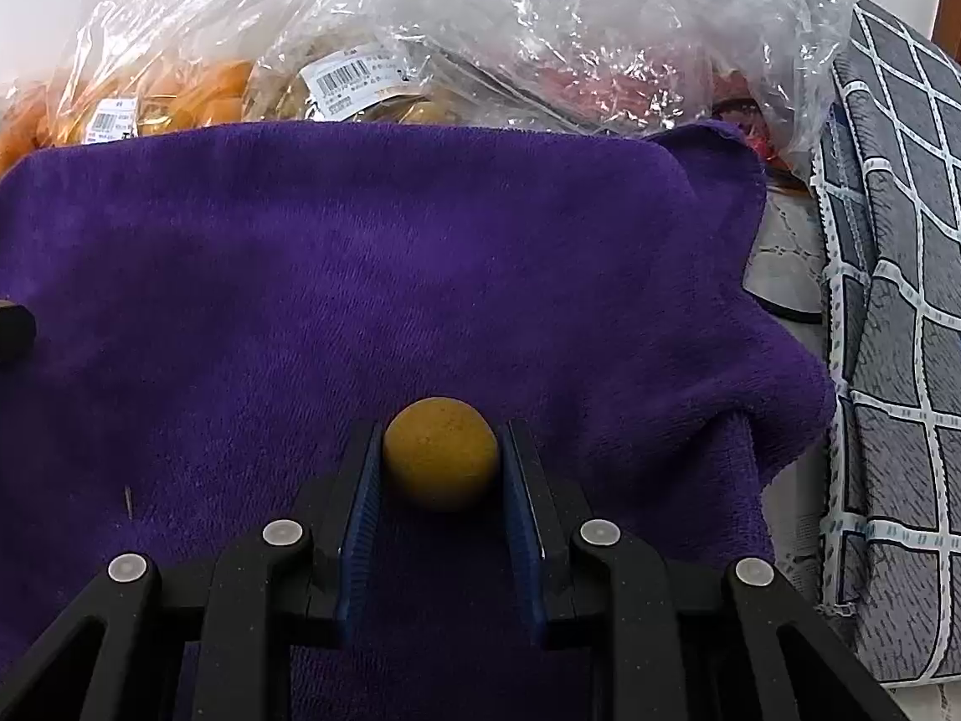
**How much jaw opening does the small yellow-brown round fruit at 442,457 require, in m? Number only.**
0.023

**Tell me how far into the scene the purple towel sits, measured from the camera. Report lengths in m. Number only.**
0.173

